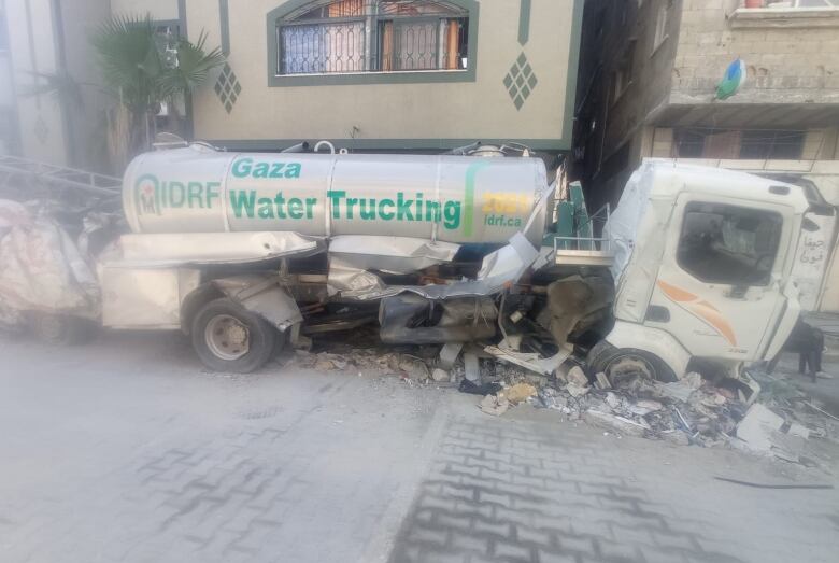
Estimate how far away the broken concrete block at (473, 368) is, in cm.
498.4
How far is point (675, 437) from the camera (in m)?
3.96
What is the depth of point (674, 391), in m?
4.31
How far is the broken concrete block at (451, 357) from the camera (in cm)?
509.0
